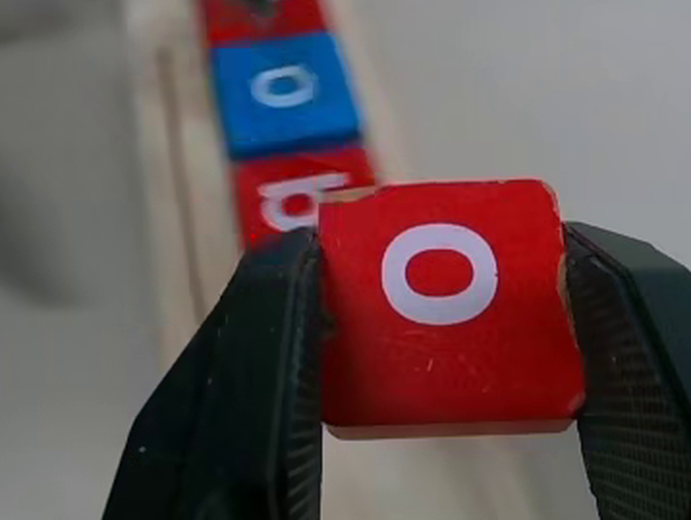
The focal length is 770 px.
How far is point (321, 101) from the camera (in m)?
0.182
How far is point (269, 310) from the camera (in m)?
0.078
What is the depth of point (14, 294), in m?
0.161
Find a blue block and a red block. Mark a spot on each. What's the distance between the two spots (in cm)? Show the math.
Blue block: pixel (282, 86), depth ≈ 18.4 cm
Red block: pixel (454, 341), depth ≈ 8.8 cm
Offset across the image ≈ 5.0 cm
Depth offset = 18.4 − 8.8 = 9.6 cm
Straight-line distance = √(offset across the image² + depth offset²) = √(5.0² + 9.6²) = 10.8 cm
